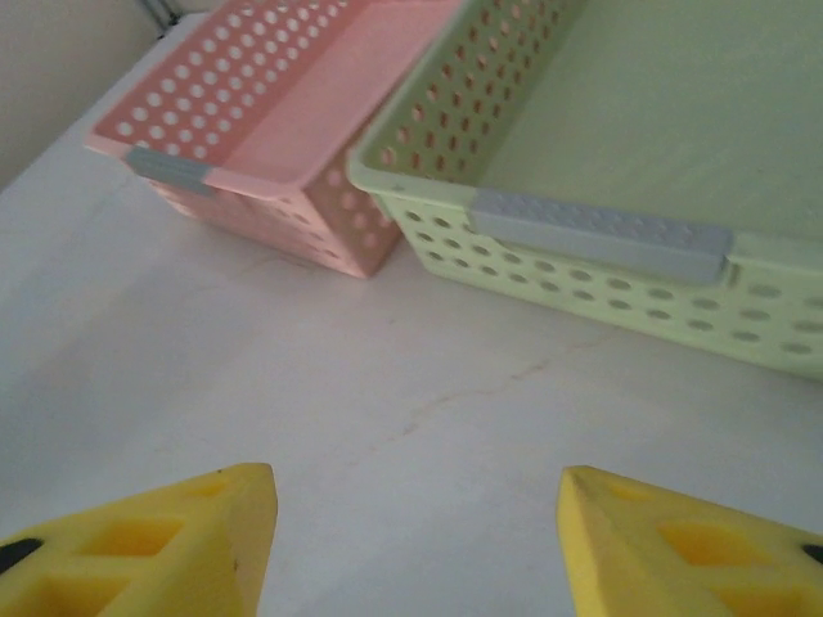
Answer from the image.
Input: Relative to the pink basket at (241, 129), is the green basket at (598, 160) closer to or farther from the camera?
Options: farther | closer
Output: closer
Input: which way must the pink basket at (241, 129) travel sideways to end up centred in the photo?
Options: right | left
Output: right
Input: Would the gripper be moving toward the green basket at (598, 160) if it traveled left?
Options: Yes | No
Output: No
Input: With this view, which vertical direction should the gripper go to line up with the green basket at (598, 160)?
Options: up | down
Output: up
